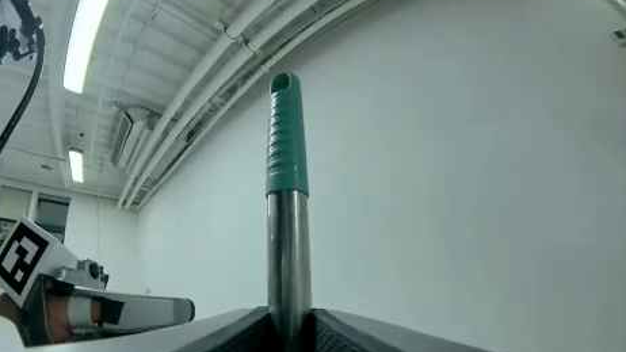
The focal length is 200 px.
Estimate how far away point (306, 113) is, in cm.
115.0
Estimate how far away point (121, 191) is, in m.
3.178
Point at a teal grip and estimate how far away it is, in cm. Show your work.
Position in the image: (286, 142)
Edges: (268, 135), (304, 135)
Size in the image = 304 − 268 = 36 px
Real size ≈ 2.0 cm
Distance from the camera = focal length × real size / size in the image = 200 × 2.0 / 36 = 11.1 cm
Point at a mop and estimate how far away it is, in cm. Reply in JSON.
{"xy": [289, 264], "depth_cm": 9.6}
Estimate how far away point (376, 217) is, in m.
0.803
